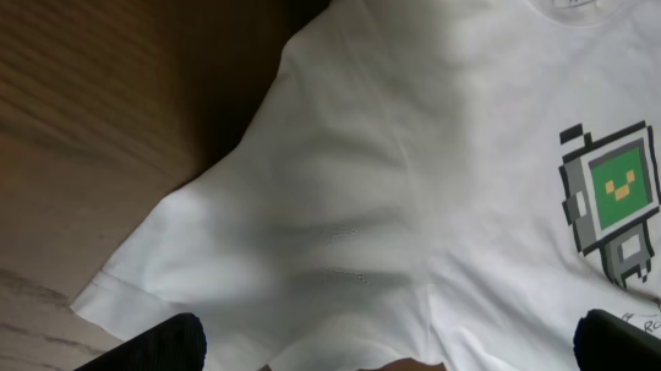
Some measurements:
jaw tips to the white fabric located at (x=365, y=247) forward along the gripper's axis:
13.1 centimeters
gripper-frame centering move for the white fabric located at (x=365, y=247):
Left: 1.5 centimeters, then down: 6.5 centimeters
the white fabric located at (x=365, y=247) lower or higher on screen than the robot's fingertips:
Higher
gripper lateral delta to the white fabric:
Left: 1.5 centimeters
